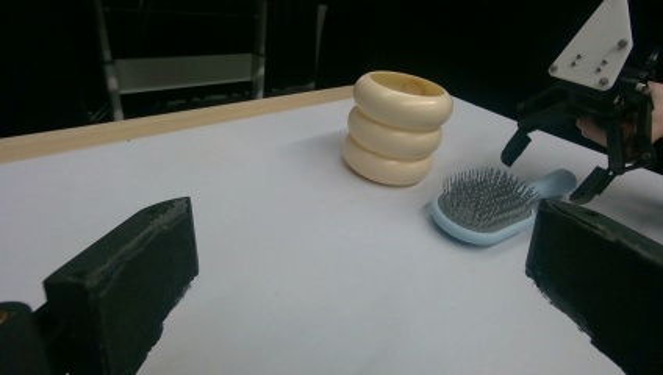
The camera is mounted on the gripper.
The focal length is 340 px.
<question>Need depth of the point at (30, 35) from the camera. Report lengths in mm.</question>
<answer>1027 mm.</answer>
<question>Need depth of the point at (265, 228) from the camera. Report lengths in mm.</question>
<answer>281 mm.</answer>
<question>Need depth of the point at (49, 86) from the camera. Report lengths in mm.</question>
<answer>1121 mm.</answer>
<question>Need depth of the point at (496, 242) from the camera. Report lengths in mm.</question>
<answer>308 mm.</answer>
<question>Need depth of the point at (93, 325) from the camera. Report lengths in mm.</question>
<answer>54 mm.</answer>
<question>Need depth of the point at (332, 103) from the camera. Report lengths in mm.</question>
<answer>540 mm.</answer>
